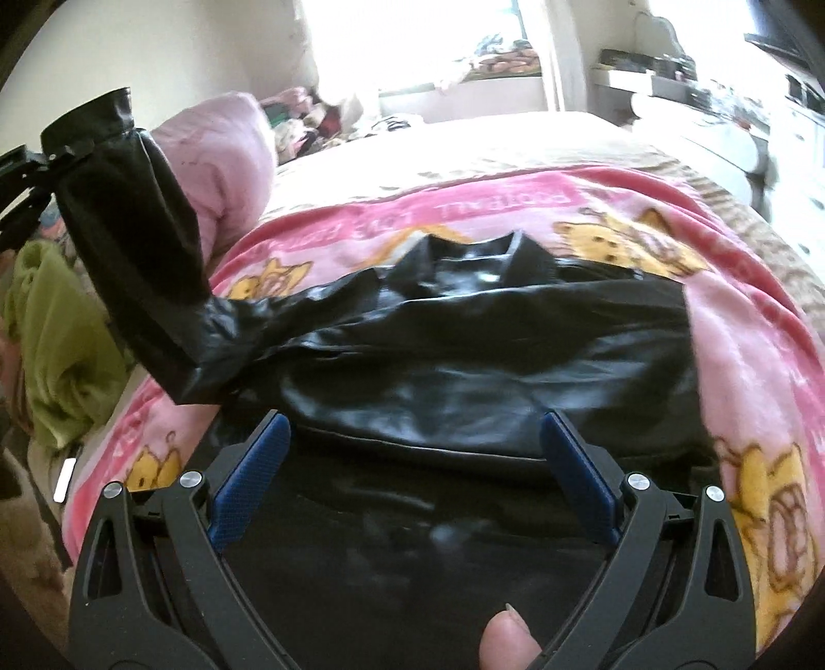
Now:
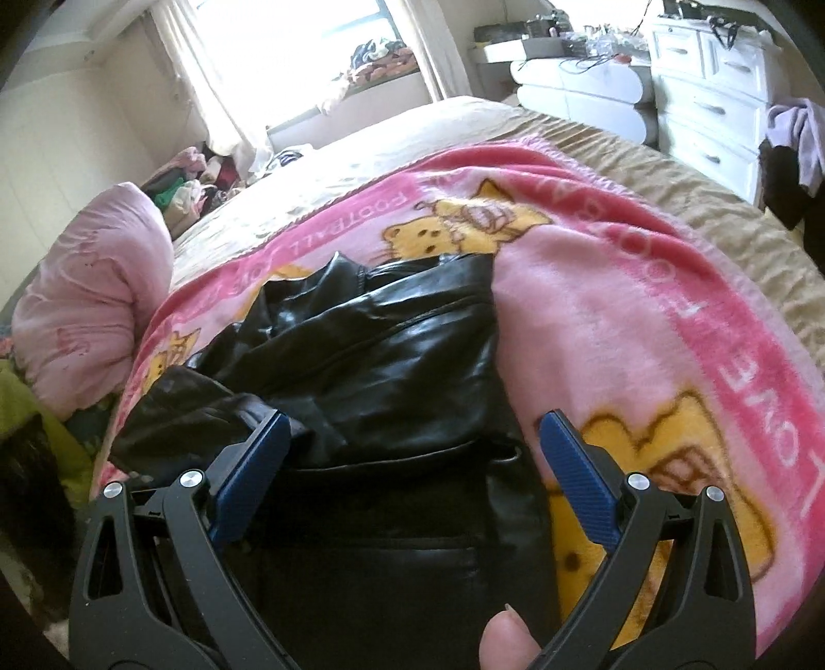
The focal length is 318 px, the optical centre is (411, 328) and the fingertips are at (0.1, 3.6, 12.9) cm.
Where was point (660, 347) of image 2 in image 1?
[784, 403]
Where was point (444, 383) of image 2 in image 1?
[663, 391]
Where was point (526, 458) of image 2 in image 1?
[718, 469]
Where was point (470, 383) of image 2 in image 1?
[683, 396]
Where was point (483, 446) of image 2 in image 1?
[693, 455]
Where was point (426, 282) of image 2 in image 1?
[642, 292]
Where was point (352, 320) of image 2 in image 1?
[570, 306]
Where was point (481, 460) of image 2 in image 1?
[687, 467]
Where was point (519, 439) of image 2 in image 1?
[716, 453]
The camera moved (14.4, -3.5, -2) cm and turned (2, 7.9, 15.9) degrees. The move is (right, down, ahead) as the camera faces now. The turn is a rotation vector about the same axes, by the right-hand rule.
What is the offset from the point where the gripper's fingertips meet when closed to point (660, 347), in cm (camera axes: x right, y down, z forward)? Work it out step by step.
Match in image 1: (784, 403)
Lens distortion: too large to triangulate
Depth by eye ≈ 19.1 cm
Right of the camera ≈ 19.3 cm
Down from the camera ≈ 1.4 cm
Offset = (right, down, depth) - fingertips = (19.3, 1.4, 19.1) - (0.1, 3.6, 12.9) = (19.2, -2.2, 6.2) cm
Between the fingers? no
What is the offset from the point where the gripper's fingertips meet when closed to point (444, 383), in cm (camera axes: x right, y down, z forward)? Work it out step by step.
Match in image 1: (663, 391)
Lens distortion: too large to triangulate
Depth by eye ≈ 22.1 cm
Right of the camera = (x - centre x) · depth / focal length = (444 - 411) · 22.1 / 318 = 2.3 cm
Down from the camera = (y - centre y) · depth / focal length = (383 - 328) · 22.1 / 318 = 3.8 cm
Offset = (right, down, depth) - fingertips = (2.3, 3.8, 22.1) - (0.1, 3.6, 12.9) = (2.2, 0.2, 9.2) cm
Between the fingers? no
